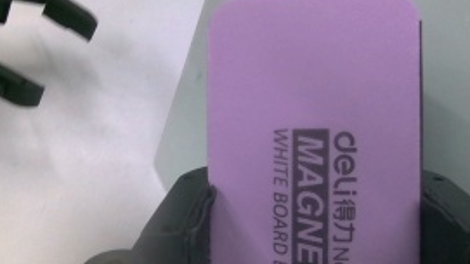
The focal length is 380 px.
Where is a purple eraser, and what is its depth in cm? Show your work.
Position in the image: (314, 52)
Endpoints: (212, 184), (418, 184)
Size in pixels = 418 - 212 = 206 px
Real size ~ 4.7 cm
Distance = focal length * real size / size in pixels = 380 * 4.7 / 206 = 8.7 cm
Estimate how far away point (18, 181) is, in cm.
26.5
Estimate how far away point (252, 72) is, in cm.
8.9
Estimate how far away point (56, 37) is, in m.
0.37
